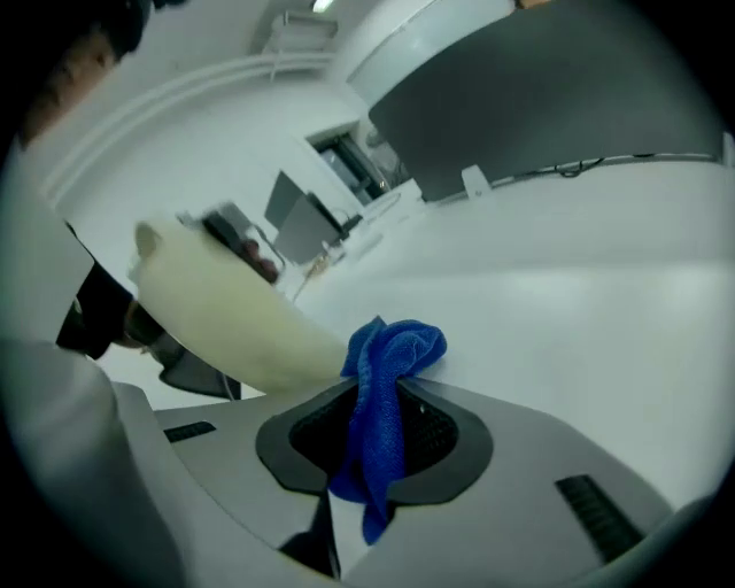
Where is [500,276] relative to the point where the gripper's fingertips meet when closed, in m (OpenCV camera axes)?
(0.127, -0.071, 0.039)

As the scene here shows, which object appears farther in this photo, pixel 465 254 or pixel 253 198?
pixel 253 198

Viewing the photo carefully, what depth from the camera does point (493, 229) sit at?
194 millimetres

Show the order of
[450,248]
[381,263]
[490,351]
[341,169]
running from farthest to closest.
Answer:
[341,169], [381,263], [450,248], [490,351]

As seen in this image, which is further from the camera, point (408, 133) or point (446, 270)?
point (408, 133)

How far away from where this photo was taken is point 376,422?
80 mm

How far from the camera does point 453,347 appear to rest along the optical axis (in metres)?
0.132

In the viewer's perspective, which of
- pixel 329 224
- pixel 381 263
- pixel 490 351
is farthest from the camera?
pixel 329 224

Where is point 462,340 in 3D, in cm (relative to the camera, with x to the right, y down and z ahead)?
(7.1, 3.7, 13.1)

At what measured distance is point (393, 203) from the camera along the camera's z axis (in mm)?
681

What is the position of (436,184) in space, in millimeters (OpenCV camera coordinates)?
(127, -225, 309)

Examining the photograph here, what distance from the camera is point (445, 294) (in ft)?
0.582

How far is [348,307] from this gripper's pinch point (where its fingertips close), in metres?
0.196

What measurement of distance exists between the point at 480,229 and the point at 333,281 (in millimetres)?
348

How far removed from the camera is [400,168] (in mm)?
1153

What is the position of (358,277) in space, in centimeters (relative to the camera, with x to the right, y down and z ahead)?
(-3.2, -3.6, 35.8)

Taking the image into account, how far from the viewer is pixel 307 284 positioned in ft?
2.055

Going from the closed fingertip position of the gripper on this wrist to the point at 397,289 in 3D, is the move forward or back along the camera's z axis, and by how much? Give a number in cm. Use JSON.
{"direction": "forward", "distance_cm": 13.3}

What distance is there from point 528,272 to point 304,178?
1.925 metres

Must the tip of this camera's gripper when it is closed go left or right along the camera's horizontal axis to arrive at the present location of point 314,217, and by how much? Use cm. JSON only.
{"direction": "left", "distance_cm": 21.7}

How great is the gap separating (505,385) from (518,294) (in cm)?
7.6

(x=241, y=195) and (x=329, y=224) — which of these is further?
(x=241, y=195)

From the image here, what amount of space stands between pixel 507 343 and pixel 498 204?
23.2cm

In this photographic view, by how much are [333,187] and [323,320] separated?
71.16 inches

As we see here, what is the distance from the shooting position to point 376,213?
75.1cm

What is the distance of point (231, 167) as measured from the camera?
40.74 inches

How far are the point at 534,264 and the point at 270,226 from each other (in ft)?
5.446
